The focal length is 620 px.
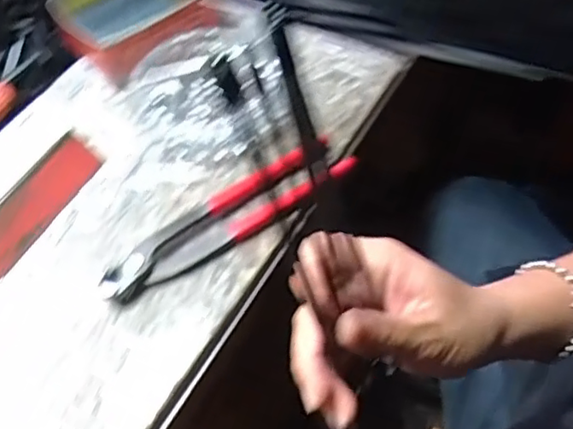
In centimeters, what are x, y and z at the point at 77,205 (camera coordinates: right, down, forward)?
(-15.6, -0.7, 45.3)

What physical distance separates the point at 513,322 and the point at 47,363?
0.277m

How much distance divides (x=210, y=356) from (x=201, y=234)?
0.085m

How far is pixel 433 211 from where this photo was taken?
67.4 cm

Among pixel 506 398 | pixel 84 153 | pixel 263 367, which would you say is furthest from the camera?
pixel 263 367

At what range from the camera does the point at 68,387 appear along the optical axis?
0.377 meters

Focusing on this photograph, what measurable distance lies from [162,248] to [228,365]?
0.497 meters

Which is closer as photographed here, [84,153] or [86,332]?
[86,332]

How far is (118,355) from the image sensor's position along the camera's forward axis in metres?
0.389

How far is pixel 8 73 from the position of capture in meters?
0.526

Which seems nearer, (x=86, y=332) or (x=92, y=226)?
(x=86, y=332)

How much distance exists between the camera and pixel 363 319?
0.284 meters

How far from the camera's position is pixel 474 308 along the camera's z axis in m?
0.325

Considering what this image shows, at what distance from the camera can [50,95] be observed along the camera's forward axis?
0.528 m

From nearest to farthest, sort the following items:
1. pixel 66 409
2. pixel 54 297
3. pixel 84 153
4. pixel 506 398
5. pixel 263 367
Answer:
pixel 66 409 → pixel 54 297 → pixel 84 153 → pixel 506 398 → pixel 263 367

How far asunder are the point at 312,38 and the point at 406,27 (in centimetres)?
8.1

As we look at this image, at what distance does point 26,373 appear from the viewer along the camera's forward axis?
38.2cm

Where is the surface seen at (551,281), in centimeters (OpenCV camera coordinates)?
(14.5, 3.7, 35.7)

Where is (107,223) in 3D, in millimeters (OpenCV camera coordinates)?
(-132, 7, 451)

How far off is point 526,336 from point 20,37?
46.1 cm

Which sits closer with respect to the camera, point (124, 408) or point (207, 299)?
point (124, 408)

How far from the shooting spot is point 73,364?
38.5 centimetres

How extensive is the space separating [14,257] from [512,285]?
1.057ft
